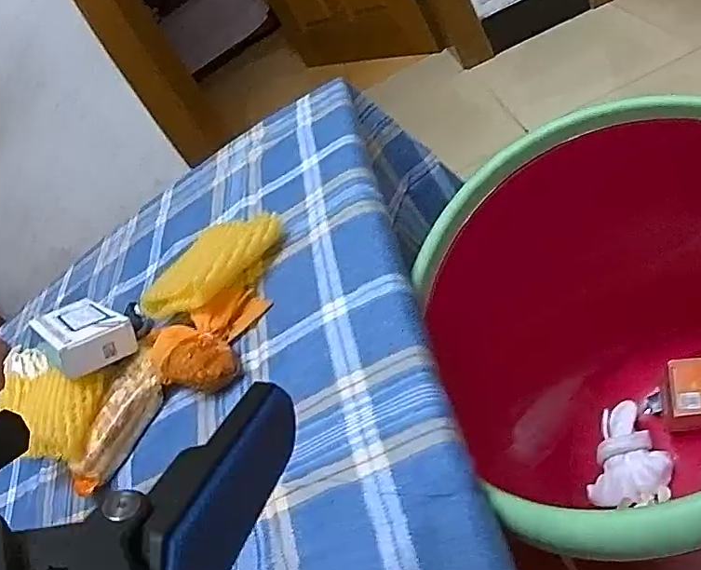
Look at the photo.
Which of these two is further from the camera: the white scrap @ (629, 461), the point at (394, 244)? the white scrap @ (629, 461)
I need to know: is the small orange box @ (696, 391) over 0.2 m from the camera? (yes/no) yes
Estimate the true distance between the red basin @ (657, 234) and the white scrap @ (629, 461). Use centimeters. 17 cm
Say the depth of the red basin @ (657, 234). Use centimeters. 33 cm
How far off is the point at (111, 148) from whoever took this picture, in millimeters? 1645 mm
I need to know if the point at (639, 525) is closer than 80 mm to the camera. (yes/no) no
